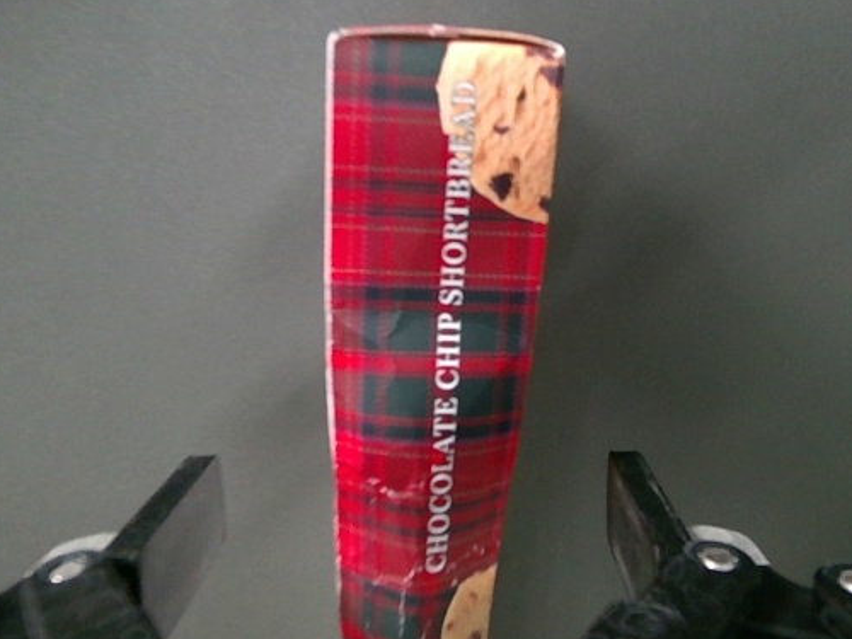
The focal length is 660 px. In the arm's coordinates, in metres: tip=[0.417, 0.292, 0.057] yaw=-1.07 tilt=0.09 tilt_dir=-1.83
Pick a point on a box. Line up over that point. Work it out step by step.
Box: at (440, 339)
Going straight down, the gripper lands at: (409, 455)
Gap right in the image ≈ 0.007 m
Gap up in the image ≈ 0.042 m
Image right, in the arm's axes = (cos(yaw), sin(yaw)) = (cos(-1.07), sin(-1.07)) = (0.480, -0.877)
Image up, in the arm's axes = (-sin(yaw), cos(yaw)) = (0.877, 0.480)
Move = gap right · image right + gap up · image up = 0.007 · (0.480, -0.877) + 0.042 · (0.877, 0.480) = (0.040, 0.014) m
Goal = tip + move = (0.417, 0.292) + (0.040, 0.014) = (0.457, 0.306) m
Length of the move = √(0.040² + 0.014²) = 0.042 m
Lined up before the move (within 0.02 m)? 0.042 ≥ 0.02, so no
